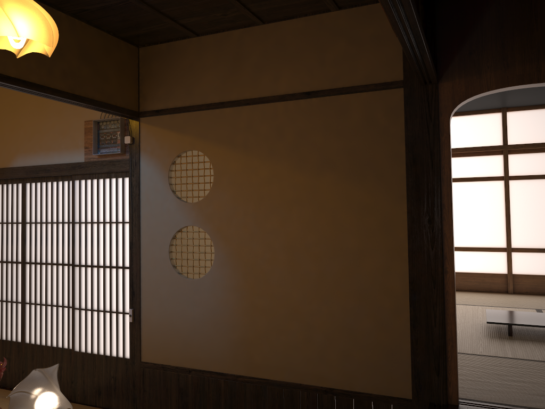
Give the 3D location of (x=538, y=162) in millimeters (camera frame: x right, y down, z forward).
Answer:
(5779, -623, 10256)

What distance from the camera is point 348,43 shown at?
128 inches

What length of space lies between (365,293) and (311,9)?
78.0 inches

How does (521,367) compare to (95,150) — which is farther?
(95,150)

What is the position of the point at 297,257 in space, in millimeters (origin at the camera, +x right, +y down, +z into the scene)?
(175, 472, 3341)

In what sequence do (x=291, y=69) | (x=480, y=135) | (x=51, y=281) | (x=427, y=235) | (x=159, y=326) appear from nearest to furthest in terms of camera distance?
(x=427, y=235) < (x=291, y=69) < (x=159, y=326) < (x=51, y=281) < (x=480, y=135)

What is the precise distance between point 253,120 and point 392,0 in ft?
5.96

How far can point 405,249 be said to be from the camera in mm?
3048

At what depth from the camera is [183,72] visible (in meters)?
3.77

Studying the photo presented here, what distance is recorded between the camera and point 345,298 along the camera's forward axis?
10.5ft

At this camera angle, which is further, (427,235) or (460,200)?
(460,200)

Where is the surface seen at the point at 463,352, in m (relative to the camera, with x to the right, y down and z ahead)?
(1.60, 1.35, 3.94)

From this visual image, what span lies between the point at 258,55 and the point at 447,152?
153cm

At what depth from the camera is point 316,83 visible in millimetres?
3323

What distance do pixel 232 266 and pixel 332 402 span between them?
118 cm

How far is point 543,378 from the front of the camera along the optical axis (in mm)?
3320

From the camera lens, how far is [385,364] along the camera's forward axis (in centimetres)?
308

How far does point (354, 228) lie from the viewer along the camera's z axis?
3.18 m

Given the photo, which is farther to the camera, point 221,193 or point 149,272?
point 149,272

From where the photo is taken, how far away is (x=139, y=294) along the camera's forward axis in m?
3.87

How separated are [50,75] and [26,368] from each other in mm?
2888

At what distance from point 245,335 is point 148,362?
927 millimetres

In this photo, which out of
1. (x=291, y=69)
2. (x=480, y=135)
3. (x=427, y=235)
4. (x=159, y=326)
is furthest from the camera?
(x=480, y=135)
